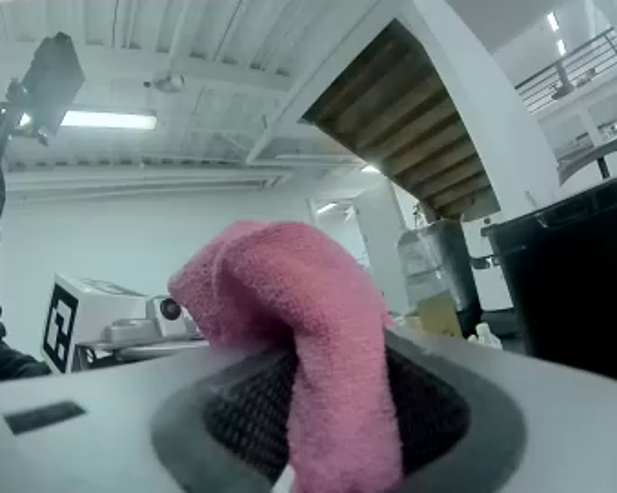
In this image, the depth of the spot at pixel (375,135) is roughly 266.5 centimeters.
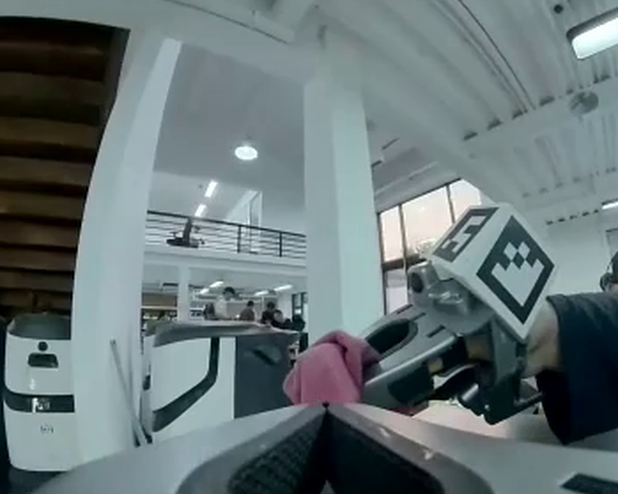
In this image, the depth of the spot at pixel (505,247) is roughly 15.4 centimeters.
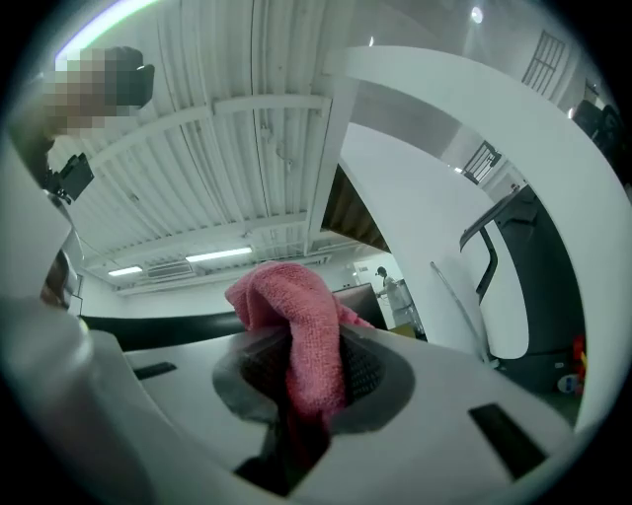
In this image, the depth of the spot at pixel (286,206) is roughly 241.3 centimeters.
